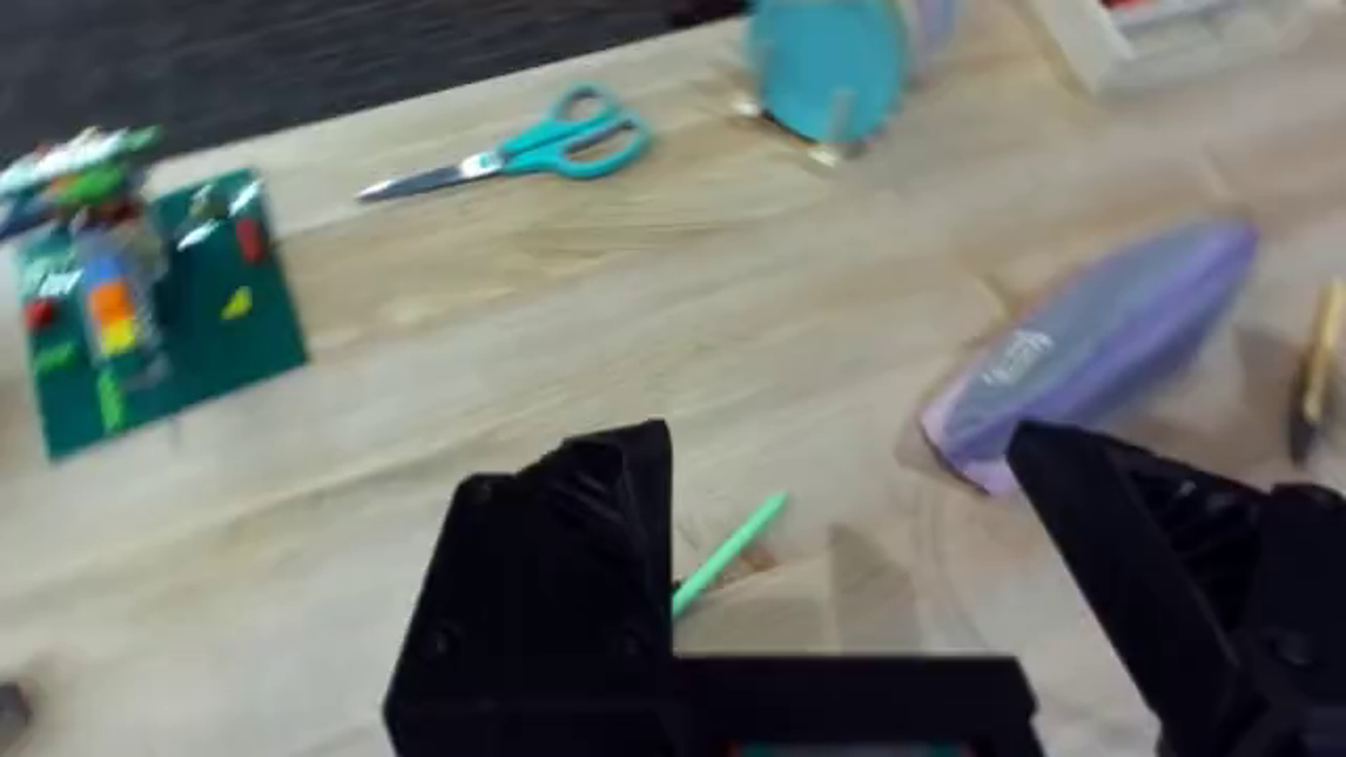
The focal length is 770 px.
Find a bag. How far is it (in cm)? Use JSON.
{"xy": [1094, 348], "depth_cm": 40.6}
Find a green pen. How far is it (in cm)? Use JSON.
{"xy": [730, 551], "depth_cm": 45.1}
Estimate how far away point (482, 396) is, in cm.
49.0
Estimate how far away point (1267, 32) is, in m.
0.596
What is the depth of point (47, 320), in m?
0.494
